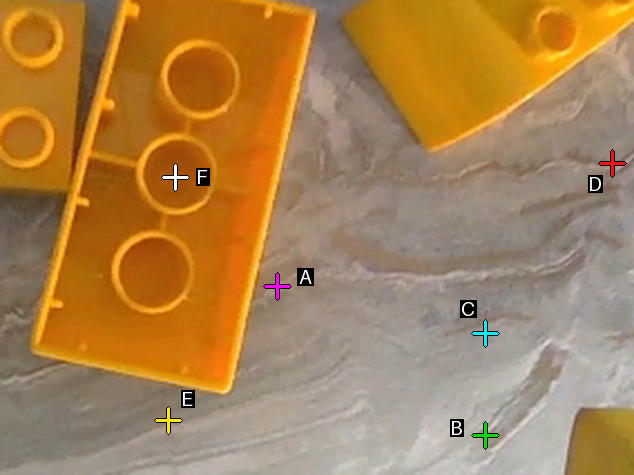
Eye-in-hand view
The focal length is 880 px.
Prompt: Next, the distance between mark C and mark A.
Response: 4.3 cm

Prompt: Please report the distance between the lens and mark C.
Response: 17.7 cm

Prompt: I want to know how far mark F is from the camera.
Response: 14.1 cm

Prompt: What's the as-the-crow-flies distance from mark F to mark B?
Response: 8.1 cm

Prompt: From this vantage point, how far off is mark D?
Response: 18.4 cm

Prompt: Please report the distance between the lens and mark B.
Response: 17.7 cm

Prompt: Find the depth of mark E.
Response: 16.0 cm

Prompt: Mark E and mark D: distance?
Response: 10.3 cm

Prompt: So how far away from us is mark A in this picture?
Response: 16.6 cm

